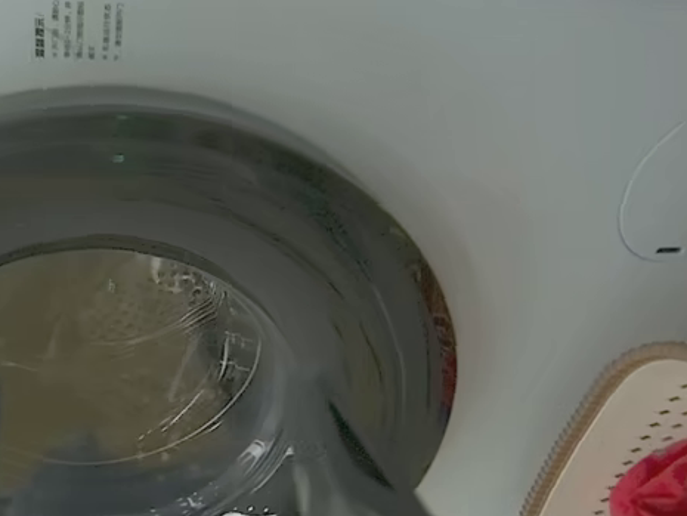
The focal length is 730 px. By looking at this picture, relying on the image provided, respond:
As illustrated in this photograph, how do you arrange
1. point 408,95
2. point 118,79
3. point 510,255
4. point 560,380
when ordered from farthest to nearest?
point 560,380 > point 510,255 > point 408,95 > point 118,79

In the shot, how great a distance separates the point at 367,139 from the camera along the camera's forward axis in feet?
1.504

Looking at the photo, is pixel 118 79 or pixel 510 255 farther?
pixel 510 255

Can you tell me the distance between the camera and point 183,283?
0.513 metres

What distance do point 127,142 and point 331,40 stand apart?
12.8 cm

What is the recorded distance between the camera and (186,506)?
0.607 m

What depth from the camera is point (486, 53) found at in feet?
1.501

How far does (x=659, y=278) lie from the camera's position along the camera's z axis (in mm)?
592

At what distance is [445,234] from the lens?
1.675 ft

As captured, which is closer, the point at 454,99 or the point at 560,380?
the point at 454,99

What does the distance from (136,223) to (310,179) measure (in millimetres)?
97

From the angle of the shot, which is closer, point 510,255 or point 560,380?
point 510,255

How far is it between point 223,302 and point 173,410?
112 mm

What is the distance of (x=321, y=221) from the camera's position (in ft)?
1.387

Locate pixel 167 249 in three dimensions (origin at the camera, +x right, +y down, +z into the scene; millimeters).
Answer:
(-101, -7, 422)

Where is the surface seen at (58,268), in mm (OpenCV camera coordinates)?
(-187, 4, 465)

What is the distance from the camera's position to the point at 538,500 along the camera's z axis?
0.593 meters

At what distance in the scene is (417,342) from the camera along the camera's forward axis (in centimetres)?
48.7

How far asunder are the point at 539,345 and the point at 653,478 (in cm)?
12.1

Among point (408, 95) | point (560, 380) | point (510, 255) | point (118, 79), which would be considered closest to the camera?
point (118, 79)

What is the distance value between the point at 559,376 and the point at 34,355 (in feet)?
1.306

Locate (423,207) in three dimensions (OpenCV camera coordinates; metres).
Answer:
(0.046, -0.030, 0.494)

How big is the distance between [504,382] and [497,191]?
0.543 feet
